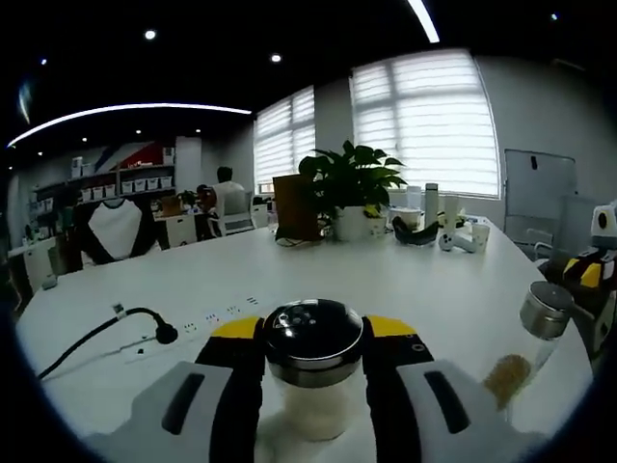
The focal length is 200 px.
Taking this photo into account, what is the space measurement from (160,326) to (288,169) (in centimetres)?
329.9

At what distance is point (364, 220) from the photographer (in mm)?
673

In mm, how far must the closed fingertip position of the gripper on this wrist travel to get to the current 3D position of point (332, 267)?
370

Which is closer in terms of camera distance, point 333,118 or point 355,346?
point 355,346

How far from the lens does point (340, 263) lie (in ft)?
1.669

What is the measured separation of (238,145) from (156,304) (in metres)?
4.740

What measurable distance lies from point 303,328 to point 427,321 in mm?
242

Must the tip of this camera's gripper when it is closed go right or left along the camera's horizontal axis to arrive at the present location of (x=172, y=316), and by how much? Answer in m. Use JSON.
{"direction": "left", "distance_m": 0.242}

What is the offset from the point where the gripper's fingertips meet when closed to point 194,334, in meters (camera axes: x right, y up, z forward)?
(-0.173, -0.103, 0.101)

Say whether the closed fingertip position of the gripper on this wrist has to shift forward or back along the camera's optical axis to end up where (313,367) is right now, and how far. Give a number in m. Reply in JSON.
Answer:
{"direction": "back", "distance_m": 0.045}

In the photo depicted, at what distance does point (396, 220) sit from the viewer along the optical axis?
69.0 cm

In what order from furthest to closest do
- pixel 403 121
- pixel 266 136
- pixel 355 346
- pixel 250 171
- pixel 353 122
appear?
pixel 250 171
pixel 266 136
pixel 353 122
pixel 403 121
pixel 355 346

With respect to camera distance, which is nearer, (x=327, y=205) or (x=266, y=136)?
(x=327, y=205)

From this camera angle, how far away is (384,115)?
6.634 feet

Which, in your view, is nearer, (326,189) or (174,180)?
(326,189)

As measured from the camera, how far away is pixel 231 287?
0.383 metres

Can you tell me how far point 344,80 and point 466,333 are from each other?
2.948m

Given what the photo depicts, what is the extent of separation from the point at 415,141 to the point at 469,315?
212.9 centimetres

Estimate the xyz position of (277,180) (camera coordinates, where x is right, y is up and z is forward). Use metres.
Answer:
(-0.151, 0.189, 0.775)

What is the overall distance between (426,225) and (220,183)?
7.532 ft

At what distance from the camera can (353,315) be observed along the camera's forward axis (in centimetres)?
10.4

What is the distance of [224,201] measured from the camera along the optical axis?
86.32 inches

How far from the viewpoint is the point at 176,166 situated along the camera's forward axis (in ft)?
12.098

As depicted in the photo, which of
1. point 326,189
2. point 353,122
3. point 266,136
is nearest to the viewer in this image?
point 326,189

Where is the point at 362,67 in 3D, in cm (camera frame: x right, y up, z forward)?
(63.3, 214.9, 200.2)

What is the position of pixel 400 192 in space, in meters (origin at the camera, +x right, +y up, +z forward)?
(0.933, 0.396, 2.056)

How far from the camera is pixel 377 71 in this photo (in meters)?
1.904
